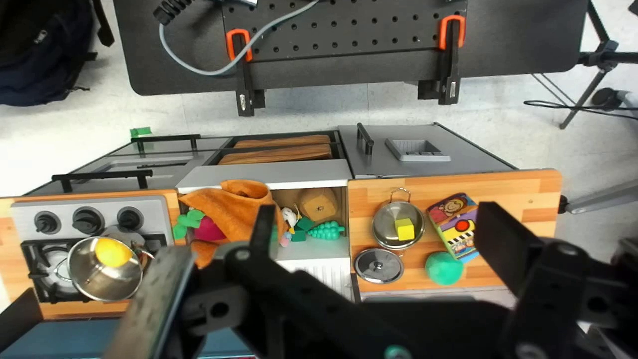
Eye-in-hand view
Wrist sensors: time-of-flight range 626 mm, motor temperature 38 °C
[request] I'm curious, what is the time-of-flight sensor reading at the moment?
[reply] The time-of-flight sensor reads 626 mm.
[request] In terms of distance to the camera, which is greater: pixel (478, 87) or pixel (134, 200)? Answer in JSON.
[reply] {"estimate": "pixel (478, 87)"}
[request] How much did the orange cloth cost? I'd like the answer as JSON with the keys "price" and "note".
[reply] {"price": null, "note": "The photo can't show what the cloth cost."}
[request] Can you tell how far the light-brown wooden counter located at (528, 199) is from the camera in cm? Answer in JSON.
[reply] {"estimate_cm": 69.4}
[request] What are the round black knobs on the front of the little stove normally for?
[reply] Controlling the burners' heat
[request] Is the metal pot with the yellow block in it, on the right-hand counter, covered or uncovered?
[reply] Uncovered
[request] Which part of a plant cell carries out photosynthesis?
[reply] The chloroplast
